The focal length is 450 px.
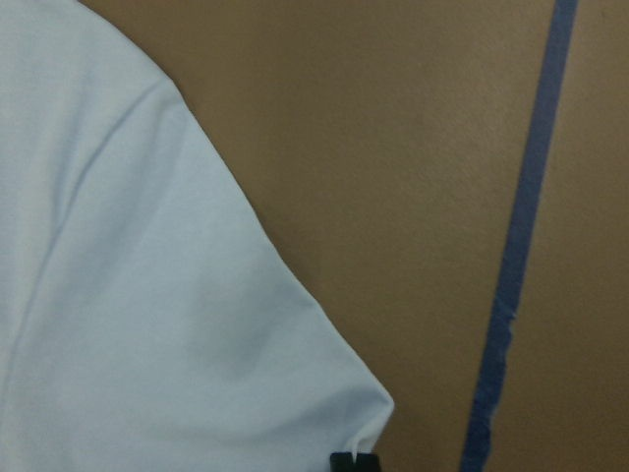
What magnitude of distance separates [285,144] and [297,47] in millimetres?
50

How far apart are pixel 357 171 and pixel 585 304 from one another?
0.109m

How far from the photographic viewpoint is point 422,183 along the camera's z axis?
0.657ft

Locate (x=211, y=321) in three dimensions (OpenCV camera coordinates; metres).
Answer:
(-0.045, 0.037, 0.195)

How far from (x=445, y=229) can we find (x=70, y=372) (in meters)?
0.172

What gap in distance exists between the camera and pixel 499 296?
0.615 ft

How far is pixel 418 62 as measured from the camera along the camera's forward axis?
0.212 meters

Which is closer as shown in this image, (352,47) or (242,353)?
(242,353)

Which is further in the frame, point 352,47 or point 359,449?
point 352,47

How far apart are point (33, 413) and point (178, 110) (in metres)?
0.147

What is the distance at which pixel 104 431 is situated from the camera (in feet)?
0.618

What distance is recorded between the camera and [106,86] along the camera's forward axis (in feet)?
0.725

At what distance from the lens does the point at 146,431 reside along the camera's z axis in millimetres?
187

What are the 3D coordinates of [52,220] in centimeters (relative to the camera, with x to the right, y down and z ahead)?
(-12.1, -0.6, 20.9)

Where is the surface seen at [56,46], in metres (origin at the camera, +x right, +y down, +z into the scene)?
(-0.131, -0.095, 0.228)

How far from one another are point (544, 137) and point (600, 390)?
107mm

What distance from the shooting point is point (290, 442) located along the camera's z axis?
0.182 metres

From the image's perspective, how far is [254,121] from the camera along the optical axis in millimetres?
213

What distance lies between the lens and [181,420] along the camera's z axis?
18.7cm

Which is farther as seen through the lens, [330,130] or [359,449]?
[330,130]

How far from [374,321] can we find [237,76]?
131mm
